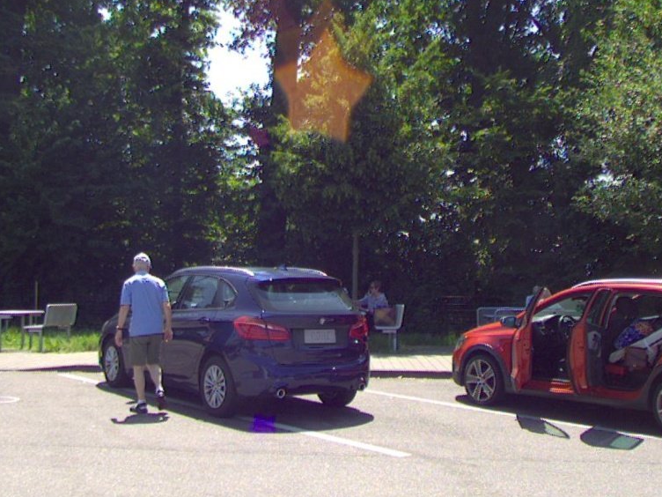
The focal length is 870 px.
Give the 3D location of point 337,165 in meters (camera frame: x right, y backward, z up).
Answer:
(0.10, -18.18, 1.66)

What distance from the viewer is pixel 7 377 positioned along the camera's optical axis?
12.0 meters

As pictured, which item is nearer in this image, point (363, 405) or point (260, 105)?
point (363, 405)

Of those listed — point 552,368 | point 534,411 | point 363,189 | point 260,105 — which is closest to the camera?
point 534,411

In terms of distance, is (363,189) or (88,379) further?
(363,189)

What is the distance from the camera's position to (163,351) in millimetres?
9552

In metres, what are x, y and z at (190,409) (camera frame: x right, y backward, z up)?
(-1.54, -9.42, -1.69)

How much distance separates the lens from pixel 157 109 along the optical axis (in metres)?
25.9

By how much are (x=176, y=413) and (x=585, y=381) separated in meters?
4.18

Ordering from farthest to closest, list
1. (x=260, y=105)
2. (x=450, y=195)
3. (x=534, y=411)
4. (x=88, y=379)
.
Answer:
(x=260, y=105)
(x=450, y=195)
(x=88, y=379)
(x=534, y=411)

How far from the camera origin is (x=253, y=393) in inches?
345

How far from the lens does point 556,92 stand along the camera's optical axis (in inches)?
1074

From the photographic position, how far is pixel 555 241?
26.3 m

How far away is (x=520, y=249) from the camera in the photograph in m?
26.6

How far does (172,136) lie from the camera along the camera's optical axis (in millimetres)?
30549

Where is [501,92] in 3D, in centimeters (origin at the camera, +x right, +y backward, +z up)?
(483, -2580, 432)

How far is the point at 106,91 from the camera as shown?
91.9ft

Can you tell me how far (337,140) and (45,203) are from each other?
38.0ft

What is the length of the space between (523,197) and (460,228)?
1.89 meters

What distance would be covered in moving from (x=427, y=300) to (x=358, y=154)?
7.92m

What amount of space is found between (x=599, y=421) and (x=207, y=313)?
4256mm

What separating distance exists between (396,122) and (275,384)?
1020 cm

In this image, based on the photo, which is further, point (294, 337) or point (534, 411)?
point (534, 411)
